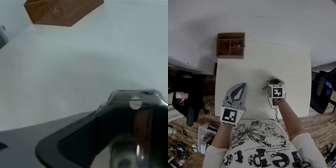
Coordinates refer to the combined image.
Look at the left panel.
farther of the surface at (53, 42) and the surface at (99, 95)	The surface at (53, 42).
Distance (the surface at (149, 81), the surface at (67, 16))	23.3 cm.
the surface at (71, 19) range from camera	27.4 cm.
